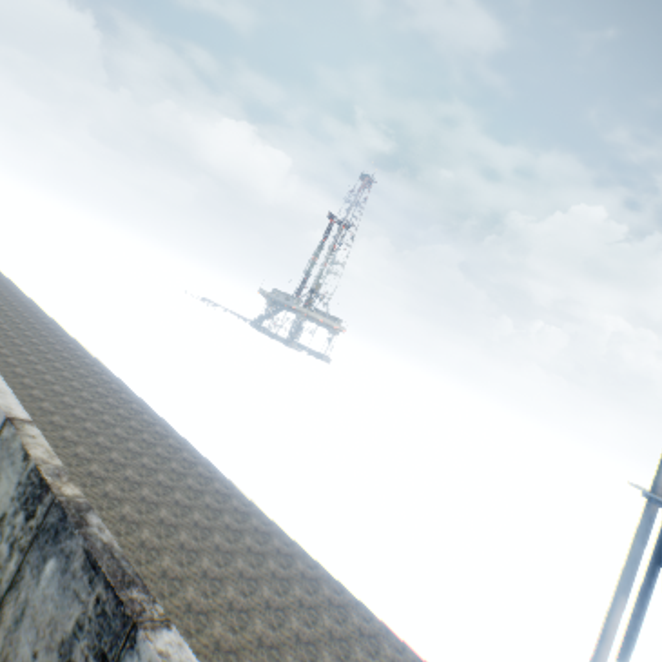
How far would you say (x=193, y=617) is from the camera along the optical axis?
11.2 m

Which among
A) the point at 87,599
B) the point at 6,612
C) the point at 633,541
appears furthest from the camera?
the point at 633,541

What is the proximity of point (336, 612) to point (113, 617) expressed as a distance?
11685mm

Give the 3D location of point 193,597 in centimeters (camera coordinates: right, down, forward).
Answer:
(-253, 477, 1181)

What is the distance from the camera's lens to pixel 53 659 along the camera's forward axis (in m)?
3.50

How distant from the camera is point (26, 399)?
17.8 metres

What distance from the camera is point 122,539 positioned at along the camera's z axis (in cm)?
1264

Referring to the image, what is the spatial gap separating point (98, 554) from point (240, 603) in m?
9.65

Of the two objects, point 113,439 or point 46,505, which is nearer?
point 46,505

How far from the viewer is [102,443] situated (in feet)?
56.7

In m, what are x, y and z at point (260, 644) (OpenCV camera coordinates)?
(-1.23, 5.37, 11.36)

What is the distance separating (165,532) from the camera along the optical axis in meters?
13.8

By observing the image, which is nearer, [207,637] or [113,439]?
[207,637]

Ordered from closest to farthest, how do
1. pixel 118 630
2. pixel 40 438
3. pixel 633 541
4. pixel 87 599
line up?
pixel 118 630
pixel 87 599
pixel 40 438
pixel 633 541

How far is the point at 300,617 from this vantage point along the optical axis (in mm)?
12974

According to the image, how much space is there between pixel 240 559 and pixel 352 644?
10.1 feet

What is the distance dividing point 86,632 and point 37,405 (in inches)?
635

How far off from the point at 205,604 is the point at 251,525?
4.76 m

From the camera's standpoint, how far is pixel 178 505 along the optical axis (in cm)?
1559

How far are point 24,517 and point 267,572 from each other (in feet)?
35.7

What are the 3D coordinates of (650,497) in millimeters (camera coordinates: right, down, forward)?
(9334, 4651, 17661)

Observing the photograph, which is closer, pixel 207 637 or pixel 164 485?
pixel 207 637

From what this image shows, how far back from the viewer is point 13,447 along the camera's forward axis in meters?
4.64
